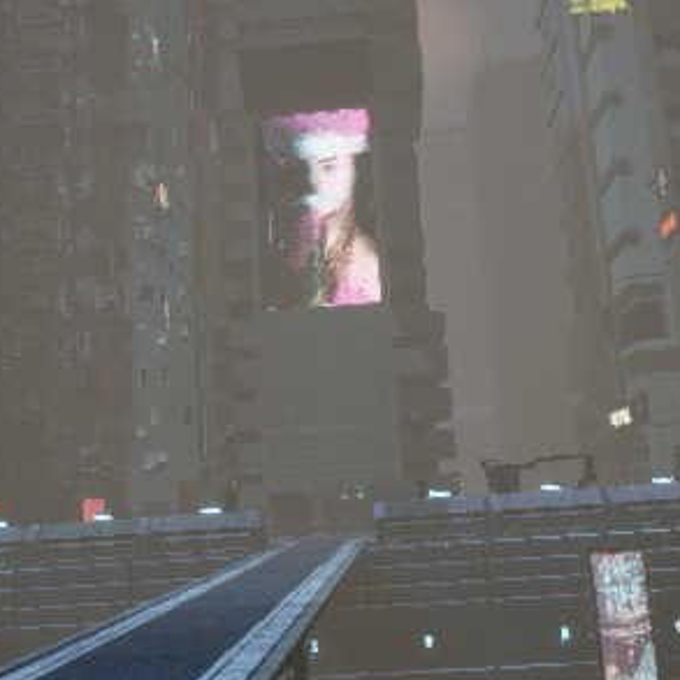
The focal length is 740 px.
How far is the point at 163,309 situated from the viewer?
163 ft

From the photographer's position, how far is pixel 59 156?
2338 inches

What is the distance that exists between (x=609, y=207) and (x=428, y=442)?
26808 mm

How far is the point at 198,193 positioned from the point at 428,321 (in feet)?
67.3

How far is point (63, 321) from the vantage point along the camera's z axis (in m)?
54.0

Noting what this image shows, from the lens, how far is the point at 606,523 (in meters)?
36.5

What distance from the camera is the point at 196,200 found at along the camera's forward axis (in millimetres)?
56775

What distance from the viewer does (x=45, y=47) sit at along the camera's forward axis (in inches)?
2313

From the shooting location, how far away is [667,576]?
116 feet

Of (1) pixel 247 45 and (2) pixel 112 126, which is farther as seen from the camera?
(2) pixel 112 126

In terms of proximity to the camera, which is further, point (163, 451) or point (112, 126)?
point (112, 126)

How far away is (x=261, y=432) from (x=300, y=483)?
430 centimetres

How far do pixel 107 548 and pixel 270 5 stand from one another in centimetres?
3753

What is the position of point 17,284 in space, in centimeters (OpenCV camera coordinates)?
(-2258, -379, 5278)

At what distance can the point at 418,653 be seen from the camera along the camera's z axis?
35.8 meters

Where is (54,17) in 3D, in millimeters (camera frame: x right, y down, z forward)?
(-22044, -24836, 59043)

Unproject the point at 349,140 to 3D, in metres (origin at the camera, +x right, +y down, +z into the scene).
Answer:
(0.90, -17.95, 68.10)

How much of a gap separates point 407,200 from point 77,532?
32173 millimetres

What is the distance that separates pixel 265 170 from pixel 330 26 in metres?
22.5

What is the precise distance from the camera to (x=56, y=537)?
127ft

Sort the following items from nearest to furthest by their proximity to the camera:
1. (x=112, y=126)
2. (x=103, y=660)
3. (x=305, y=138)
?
(x=103, y=660) < (x=112, y=126) < (x=305, y=138)

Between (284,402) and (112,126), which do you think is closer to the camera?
(284,402)

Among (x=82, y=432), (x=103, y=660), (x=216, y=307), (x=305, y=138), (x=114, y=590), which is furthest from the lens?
(x=305, y=138)
